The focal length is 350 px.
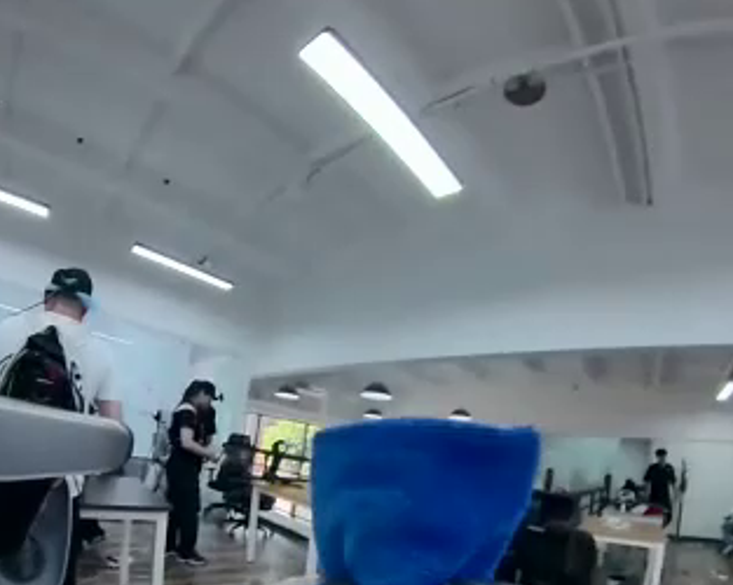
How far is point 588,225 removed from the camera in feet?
9.404

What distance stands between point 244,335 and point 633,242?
4.990 m

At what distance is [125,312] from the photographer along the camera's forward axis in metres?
4.347

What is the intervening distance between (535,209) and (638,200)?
37.07 inches

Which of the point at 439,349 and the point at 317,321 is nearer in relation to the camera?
the point at 439,349

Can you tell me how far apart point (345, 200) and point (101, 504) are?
350.2 centimetres

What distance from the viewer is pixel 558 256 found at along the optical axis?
9.661 feet

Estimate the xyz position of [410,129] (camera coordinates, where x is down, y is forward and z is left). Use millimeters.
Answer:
(-900, 1966, -227)

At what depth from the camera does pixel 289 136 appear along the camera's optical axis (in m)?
3.392

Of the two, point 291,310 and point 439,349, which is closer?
point 439,349

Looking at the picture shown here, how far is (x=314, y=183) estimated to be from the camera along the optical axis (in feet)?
12.673

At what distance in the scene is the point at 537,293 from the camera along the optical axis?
292.9 cm

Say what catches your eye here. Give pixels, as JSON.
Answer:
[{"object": "cloth", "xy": [413, 501]}]

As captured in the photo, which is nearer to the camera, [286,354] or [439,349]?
[439,349]

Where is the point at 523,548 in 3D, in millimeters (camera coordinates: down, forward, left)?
(1209, 1298, -764)

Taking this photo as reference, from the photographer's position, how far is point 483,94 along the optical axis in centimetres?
253.2

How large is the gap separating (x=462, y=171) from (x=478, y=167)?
0.524 ft

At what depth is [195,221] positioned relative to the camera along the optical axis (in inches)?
182.93
